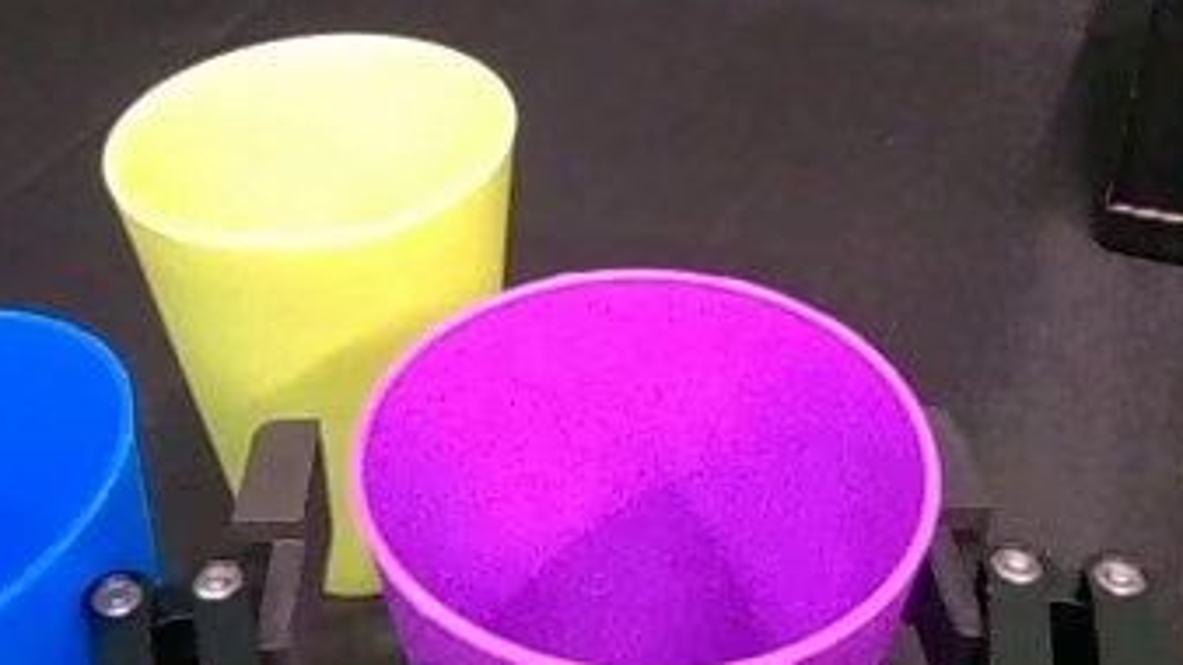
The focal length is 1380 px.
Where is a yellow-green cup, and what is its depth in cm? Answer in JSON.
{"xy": [309, 187], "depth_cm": 24.8}
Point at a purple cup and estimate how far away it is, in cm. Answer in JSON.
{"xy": [652, 488], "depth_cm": 19.1}
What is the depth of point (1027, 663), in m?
0.148
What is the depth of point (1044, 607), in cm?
15.3
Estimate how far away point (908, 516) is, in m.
0.164
